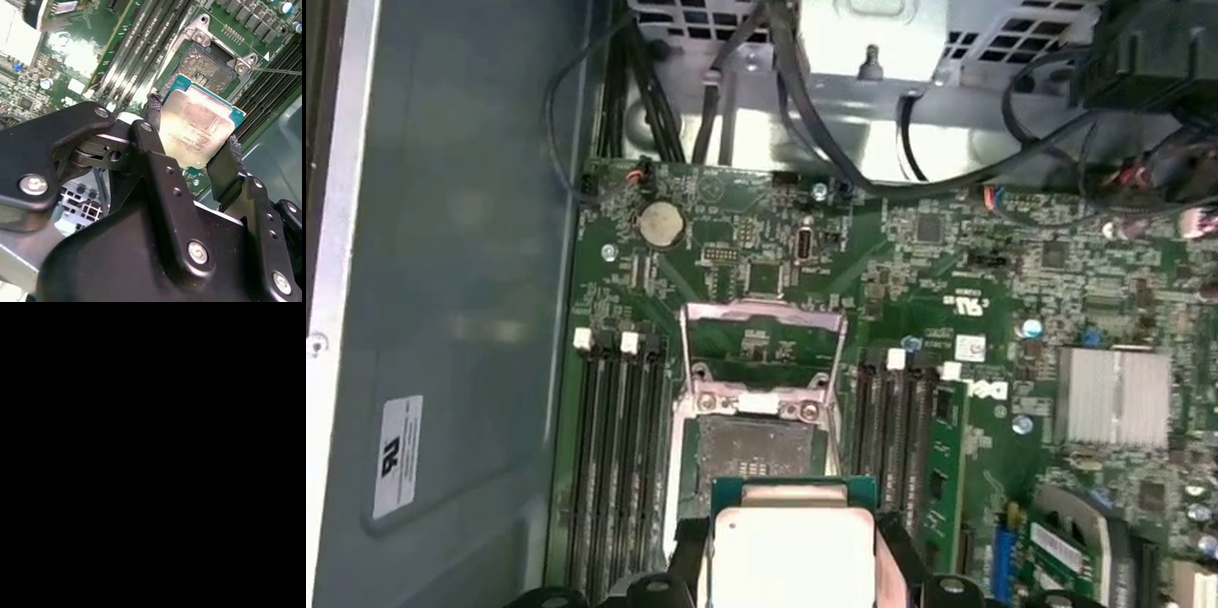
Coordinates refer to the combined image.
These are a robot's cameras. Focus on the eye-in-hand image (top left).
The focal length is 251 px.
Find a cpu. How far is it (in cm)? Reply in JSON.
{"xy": [197, 124], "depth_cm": 14.1}
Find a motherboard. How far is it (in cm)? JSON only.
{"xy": [86, 60], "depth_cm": 22.8}
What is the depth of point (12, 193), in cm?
5.6
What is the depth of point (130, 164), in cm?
10.9
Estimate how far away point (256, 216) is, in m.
0.091
